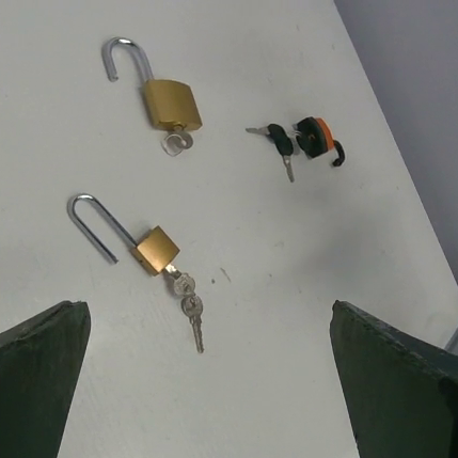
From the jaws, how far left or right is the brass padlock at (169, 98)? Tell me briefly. Something like 3 cm left.
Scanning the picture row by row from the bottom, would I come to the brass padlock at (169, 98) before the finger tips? No.
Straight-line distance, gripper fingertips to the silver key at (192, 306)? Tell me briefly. Around 18 cm to the silver key at (192, 306).
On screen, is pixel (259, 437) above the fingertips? No.
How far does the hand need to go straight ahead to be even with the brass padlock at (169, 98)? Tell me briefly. I'd say 25 cm.
